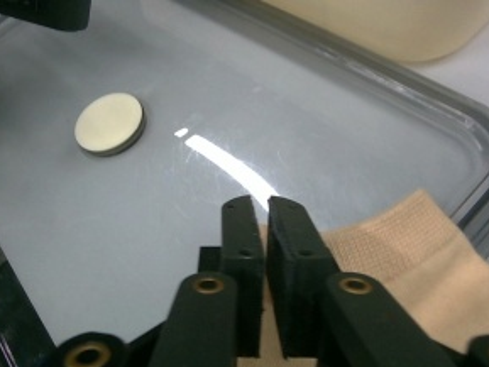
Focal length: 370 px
Input: Is more or less of the peach cloth at (x=467, y=300) found on the photo's right half than on its left half?
Output: More
Input: Sliding the camera sideways to centre the peach cloth at (x=467, y=300), which way should it move, left or right?
Output: Right
